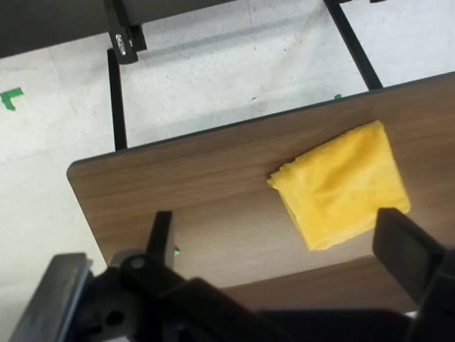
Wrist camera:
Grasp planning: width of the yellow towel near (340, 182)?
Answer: 16.8 centimeters
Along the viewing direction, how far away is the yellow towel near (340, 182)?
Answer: 55.3 centimeters
